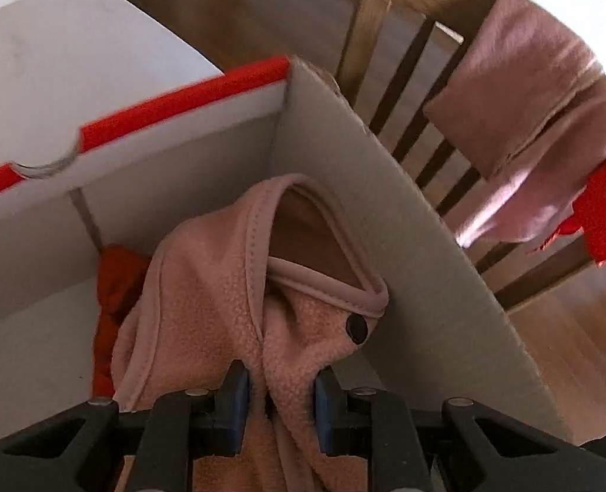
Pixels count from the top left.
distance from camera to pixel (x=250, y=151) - 8.5 in
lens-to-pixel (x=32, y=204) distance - 6.0 in
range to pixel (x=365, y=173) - 7.0 in
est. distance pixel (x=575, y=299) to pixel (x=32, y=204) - 56.7 in
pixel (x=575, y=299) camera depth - 47.1 in
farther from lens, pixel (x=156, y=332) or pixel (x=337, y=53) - pixel (x=337, y=53)
